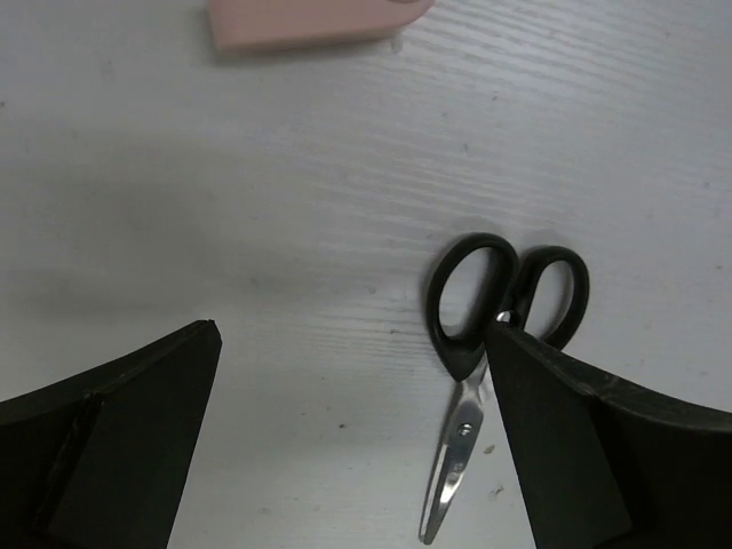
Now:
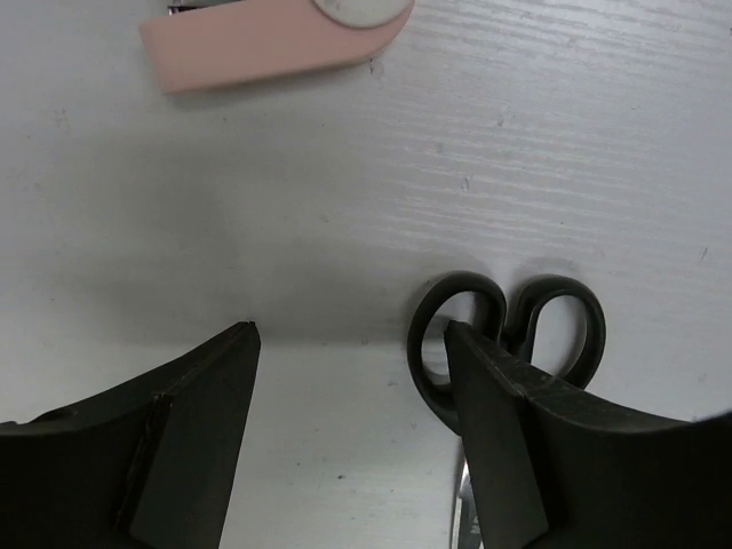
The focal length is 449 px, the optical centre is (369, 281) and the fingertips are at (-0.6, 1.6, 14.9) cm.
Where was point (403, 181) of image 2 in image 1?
[411, 145]
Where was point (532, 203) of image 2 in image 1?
[518, 167]
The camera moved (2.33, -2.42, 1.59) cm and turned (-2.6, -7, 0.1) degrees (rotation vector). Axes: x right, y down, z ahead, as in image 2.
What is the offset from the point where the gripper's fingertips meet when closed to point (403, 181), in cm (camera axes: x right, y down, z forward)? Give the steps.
Same point in image 1: (411, 145)
Lens distortion: small
Without the rotation = (411, 145) rotated by (2.6, 7, -0.1) degrees = (468, 119)
Parallax in x = 468 - 403 = 65 px
Pixels from centre = 468 - 369 = 99 px
Depth = (focal length × move right - pixels from centre × move ahead) / parallax = (449 × 2.33 - 99 × 1.59) / 65 = (1046.17 - 157.41) / 65 = 888.76 / 65 = 13.7 cm
Right of the camera = (x - centre x) × depth / focal length = (403 - 369) × 13.7 / 449 = 1.0 cm
Down from the camera = (y - centre y) × depth / focal length = (181 - 281) × 13.7 / 449 = -3.1 cm
Offset = (right, down, depth) - fingertips = (1.0, -3.1, 13.7) - (-0.6, 1.6, 14.9) = (1.6, -4.7, -1.2) cm
Would the fingertips close on that exact spot? no
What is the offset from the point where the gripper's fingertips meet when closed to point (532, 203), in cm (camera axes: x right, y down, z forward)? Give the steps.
Same point in image 1: (518, 167)
Lens distortion: small
Without the rotation = (518, 167) rotated by (2.6, 7, -0.1) degrees = (584, 138)
Parallax in y = 138 - 203 = -65 px
Pixels from centre = 138 - 281 = -143 px
Depth = (focal length × move down - pixels from centre × move ahead) / parallax = (449 × (-2.42) - (-143) × 1.59) / (-65) = (-1086.58 - (-227.37)) / (-65) = -859.21 / (-65) = 13.2 cm
Right of the camera = (x - centre x) × depth / focal length = (532 - 369) × 13.2 / 449 = 4.8 cm
Down from the camera = (y - centre y) × depth / focal length = (203 - 281) × 13.2 / 449 = -2.3 cm
Offset = (right, down, depth) - fingertips = (4.8, -2.3, 13.2) - (-0.6, 1.6, 14.9) = (5.4, -3.9, -1.7) cm
Would the fingertips close on that exact spot? no
